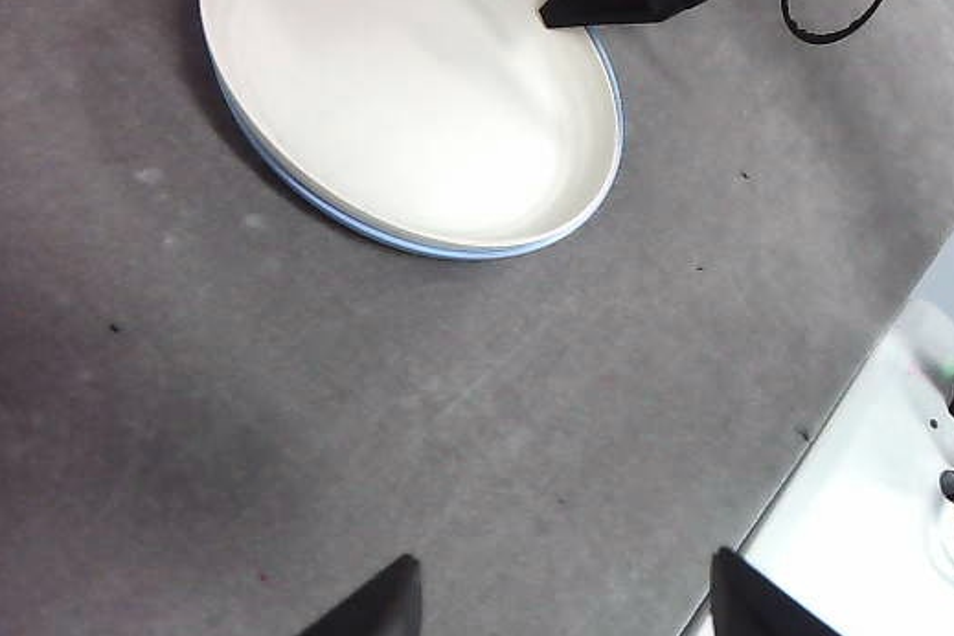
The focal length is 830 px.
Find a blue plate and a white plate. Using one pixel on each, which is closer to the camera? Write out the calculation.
Blue plate: at (306, 192), depth ~ 35.6 cm
White plate: at (407, 90), depth ~ 41.0 cm
Comparison: 35.6 < 41.0
Answer: blue plate
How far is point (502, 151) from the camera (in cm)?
42.4
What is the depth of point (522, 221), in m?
0.409
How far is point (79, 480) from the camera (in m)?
0.294
